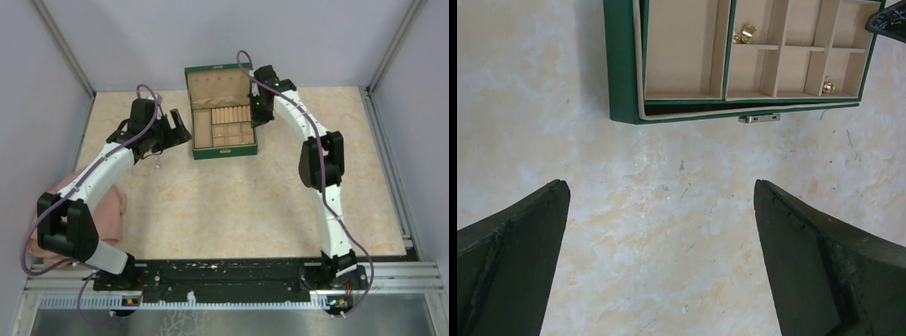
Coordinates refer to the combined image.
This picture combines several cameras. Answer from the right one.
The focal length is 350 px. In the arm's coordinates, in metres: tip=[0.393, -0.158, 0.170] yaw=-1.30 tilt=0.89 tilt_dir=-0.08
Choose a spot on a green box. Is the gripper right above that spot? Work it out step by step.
Green box: at (623, 38)
Where the gripper would land: (586, 157)
Error right in the image ≈ 0.016 m
Error up in the image ≈ 0.088 m
Image right, in the arm's axes = (cos(yaw), sin(yaw)) = (cos(-1.30), sin(-1.30)) = (0.267, -0.964)
Image up, in the arm's axes = (-sin(yaw), cos(yaw)) = (0.964, 0.267)
Move = error right * image right + error up * image up = 0.016 * (0.267, -0.964) + 0.088 * (0.964, 0.267) = (0.089, 0.008) m
Target = tip + move = (0.393, -0.158) + (0.089, 0.008) = (0.482, -0.150) m
Distance to move = sqrt(0.089^2 + 0.008^2) = 0.089 m
Lined up (within 0.02 m)? 0.089 >= 0.02, so no
